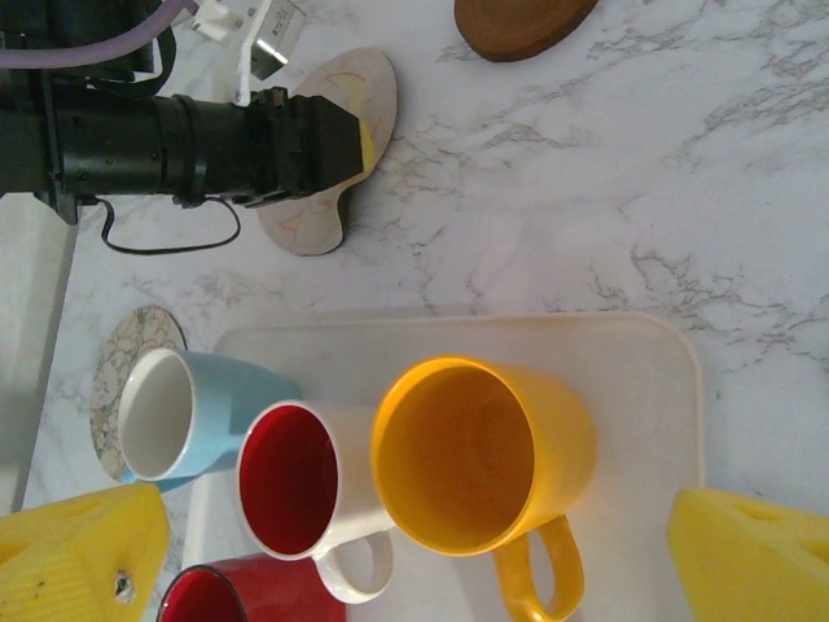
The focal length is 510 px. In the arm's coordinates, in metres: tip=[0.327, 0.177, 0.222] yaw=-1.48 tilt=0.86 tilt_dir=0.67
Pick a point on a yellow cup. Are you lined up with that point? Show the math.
Yellow cup: pixel (479, 454)
Going straight down, the gripper lands at: (634, 472)
Offset right in the picture ≈ -0.084 m
Offset up in the picture ≈ 0.009 m
Picture right, in the arm's axes = (cos(yaw), sin(yaw)) = (cos(-1.48), sin(-1.48)) = (0.091, -0.996)
Picture up, in the arm's axes = (-sin(yaw), cos(yaw)) = (0.996, 0.091)
Move = offset right * picture right + offset up * picture up = -0.084 * (0.091, -0.996) + 0.009 * (0.996, 0.091) = (0.001, 0.084) m
Target = tip + move = (0.327, 0.177) + (0.001, 0.084) = (0.328, 0.261) m
Length of the move = sqrt(0.001^2 + 0.084^2) = 0.084 m
Lined up (within 0.02 m)? 0.084 >= 0.02, so no
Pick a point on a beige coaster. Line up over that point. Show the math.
Beige coaster: pixel (308, 223)
Going straight down, the gripper lands at: (634, 472)
Offset right in the picture ≈ -0.235 m
Offset up in the picture ≈ 0.193 m
Picture right, in the arm's axes = (cos(yaw), sin(yaw)) = (cos(-1.48), sin(-1.48)) = (0.091, -0.996)
Picture up, in the arm's axes = (-sin(yaw), cos(yaw)) = (0.996, 0.091)
Move = offset right * picture right + offset up * picture up = -0.235 * (0.091, -0.996) + 0.193 * (0.996, 0.091) = (0.171, 0.252) m
Target = tip + move = (0.327, 0.177) + (0.171, 0.252) = (0.498, 0.429) m
Length of the move = sqrt(0.171^2 + 0.252^2) = 0.305 m
Lined up before the move (within 0.02 m)? 0.305 >= 0.02, so no
